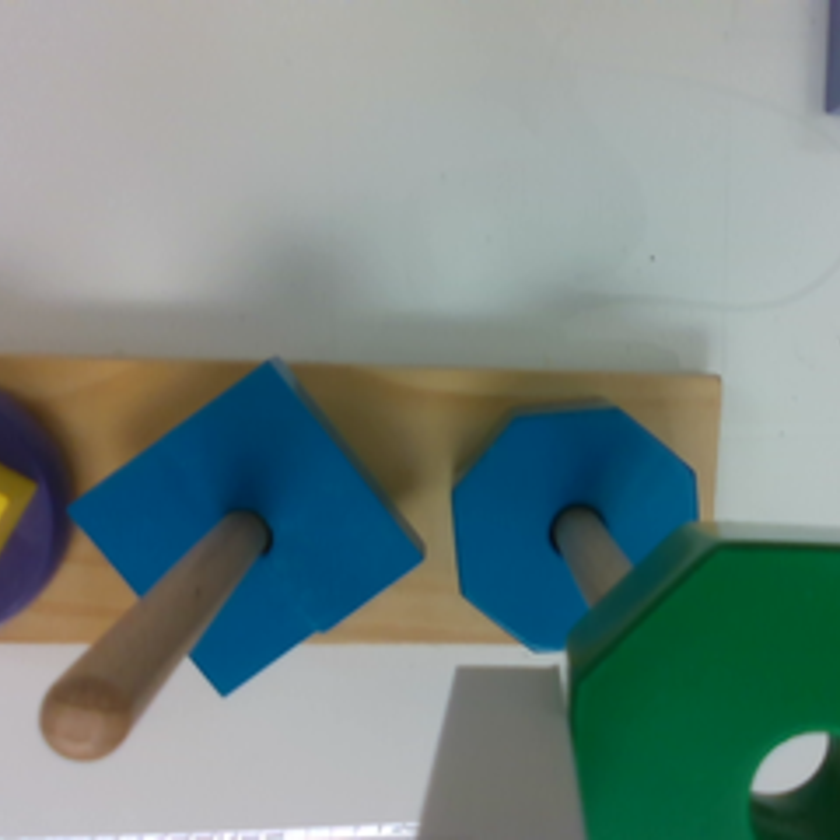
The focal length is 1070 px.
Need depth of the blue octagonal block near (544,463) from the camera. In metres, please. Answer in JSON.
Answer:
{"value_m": 0.302}
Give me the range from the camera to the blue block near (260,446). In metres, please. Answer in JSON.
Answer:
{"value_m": 0.283}
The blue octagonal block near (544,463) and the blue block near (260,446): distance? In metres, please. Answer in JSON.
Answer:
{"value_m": 0.077}
